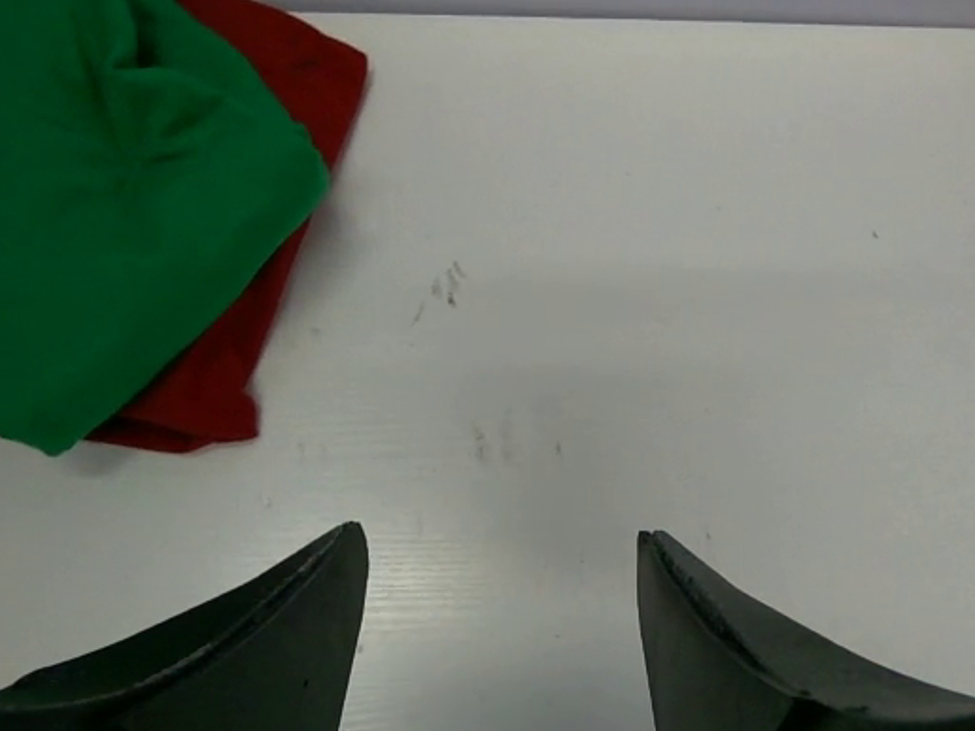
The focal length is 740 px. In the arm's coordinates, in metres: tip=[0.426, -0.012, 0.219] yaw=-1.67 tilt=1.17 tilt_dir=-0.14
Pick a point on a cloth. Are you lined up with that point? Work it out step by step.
Cloth: pixel (197, 407)
Spot straight below the gripper: (477, 618)
Error right in the image ≈ -0.129 m
Error up in the image ≈ 0.088 m
Image right, in the arm's axes = (cos(yaw), sin(yaw)) = (cos(-1.67), sin(-1.67)) = (-0.099, -0.995)
Image up, in the arm's axes = (-sin(yaw), cos(yaw)) = (0.995, -0.099)
Move = error right × image right + error up × image up = -0.129 × (-0.099, -0.995) + 0.088 × (0.995, -0.099) = (0.100, 0.120) m
Target = tip + move = (0.426, -0.012) + (0.100, 0.120) = (0.526, 0.108) m
Length of the move = √(0.100² + 0.120²) = 0.156 m
Lined up (within 0.02 m)? 0.156 ≥ 0.02, so no
